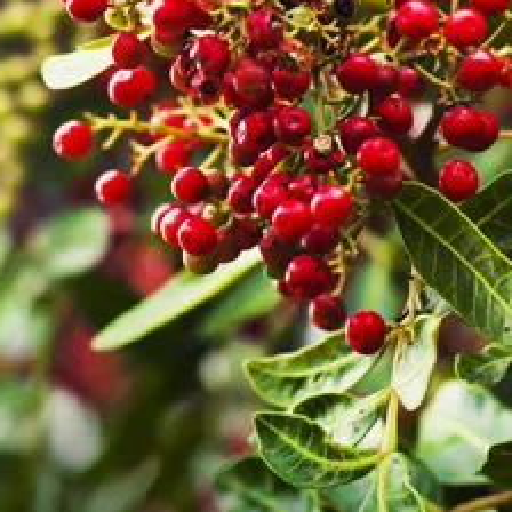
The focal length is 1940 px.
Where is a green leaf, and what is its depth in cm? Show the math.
Pixel: (172, 302)
Edges: (94, 346), (259, 257)
Size in the image = √((259 - 94)² + (346 - 257)²) = 187 px
Physical size ≈ 2.9 cm
Depth = focal length · physical size / size in the image = 1940 · 2.9 / 187 = 30.1 cm
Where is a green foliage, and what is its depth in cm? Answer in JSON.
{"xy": [462, 264], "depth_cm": 25.0}
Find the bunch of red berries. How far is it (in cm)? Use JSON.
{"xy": [293, 12], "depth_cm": 25.3}
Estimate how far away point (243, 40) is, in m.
0.254
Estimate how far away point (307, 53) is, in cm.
25.5
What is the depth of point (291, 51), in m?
0.254
